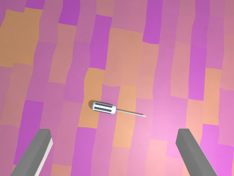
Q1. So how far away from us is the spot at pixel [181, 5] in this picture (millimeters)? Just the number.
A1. 476

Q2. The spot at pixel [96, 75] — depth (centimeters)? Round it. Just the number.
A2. 43

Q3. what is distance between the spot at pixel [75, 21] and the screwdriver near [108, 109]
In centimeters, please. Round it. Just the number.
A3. 26

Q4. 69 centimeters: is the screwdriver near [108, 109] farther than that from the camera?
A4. no

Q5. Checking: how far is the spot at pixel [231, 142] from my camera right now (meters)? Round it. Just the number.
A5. 0.44

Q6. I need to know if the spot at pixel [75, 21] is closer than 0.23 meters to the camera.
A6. no

